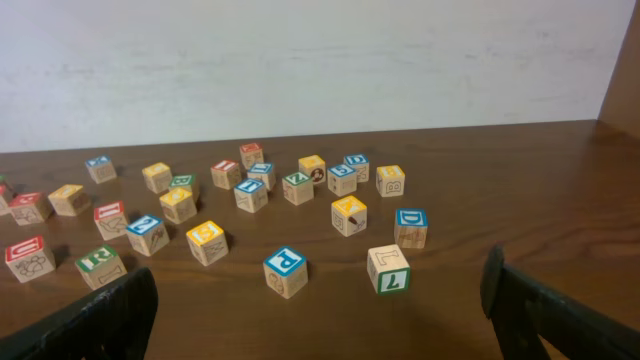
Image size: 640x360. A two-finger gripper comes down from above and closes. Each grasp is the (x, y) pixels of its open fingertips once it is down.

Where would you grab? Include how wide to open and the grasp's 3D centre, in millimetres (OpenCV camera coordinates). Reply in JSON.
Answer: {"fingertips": [[261, 307], [309, 254]], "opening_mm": 76, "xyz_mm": [-28, 96, 311]}

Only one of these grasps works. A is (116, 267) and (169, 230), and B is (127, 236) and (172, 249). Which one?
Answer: B

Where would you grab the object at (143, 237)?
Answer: [[130, 259], [174, 227]]

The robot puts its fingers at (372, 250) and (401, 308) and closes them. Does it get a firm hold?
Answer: Yes

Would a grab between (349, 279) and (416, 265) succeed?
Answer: Yes

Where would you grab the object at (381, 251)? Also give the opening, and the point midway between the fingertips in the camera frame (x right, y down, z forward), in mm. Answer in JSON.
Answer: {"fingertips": [[364, 288], [412, 275]], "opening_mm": 49, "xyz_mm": [67, 97, 303]}

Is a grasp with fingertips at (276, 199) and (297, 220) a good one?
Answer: No

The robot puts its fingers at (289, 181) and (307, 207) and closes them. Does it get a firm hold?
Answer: Yes

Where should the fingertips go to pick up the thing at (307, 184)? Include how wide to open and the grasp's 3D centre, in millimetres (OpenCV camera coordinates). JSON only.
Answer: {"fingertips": [[277, 195], [320, 191]], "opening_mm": 59, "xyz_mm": [-24, 20, 438]}

